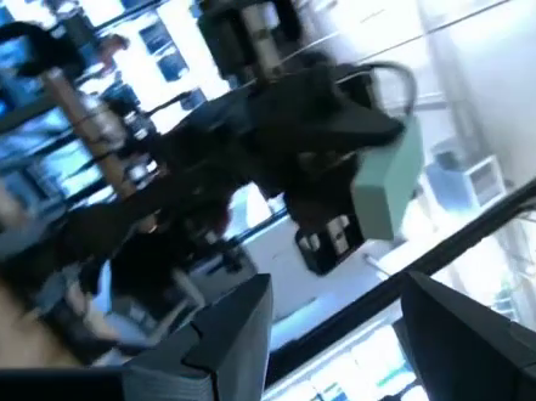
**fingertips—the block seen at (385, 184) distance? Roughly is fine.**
approx. 3 in

